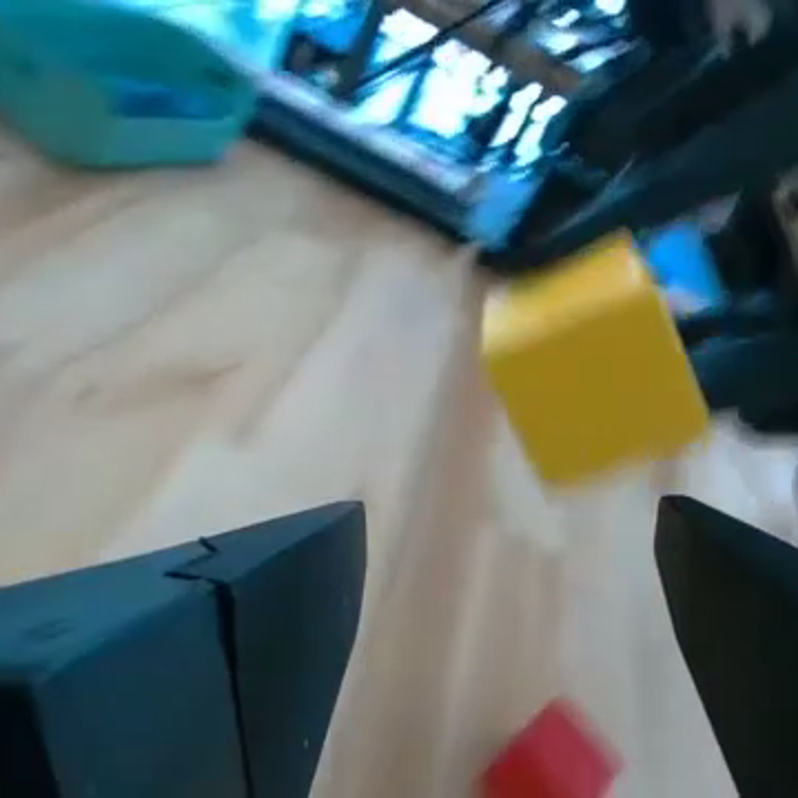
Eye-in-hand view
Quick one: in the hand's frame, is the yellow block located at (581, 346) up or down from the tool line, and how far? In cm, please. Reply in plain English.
Move 2.5 cm up.
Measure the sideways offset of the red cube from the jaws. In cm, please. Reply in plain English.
2.5 cm right or so.
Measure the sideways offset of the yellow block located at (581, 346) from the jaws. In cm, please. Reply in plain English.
1.2 cm right or so.
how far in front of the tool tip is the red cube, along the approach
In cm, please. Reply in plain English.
The red cube is 7.8 cm ahead.
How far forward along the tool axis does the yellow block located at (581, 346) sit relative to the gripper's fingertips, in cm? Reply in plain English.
1.6 cm forward.
